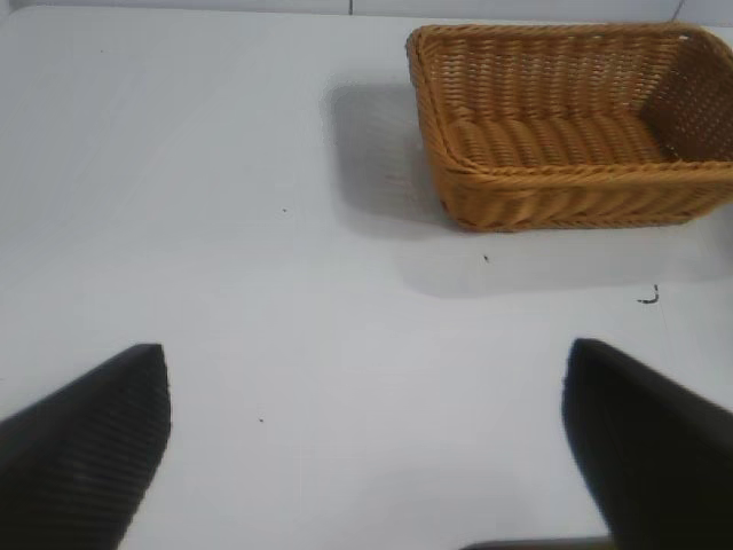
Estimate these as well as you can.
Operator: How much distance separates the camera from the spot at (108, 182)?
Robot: 44.0 cm
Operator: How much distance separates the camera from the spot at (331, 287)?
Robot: 40.1 cm
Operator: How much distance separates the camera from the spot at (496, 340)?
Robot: 38.7 cm
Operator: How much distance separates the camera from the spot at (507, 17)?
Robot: 64.0 cm
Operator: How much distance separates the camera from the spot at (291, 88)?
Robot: 53.3 cm
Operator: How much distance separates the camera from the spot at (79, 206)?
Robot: 42.3 cm
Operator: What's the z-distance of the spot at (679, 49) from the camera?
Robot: 49.1 cm
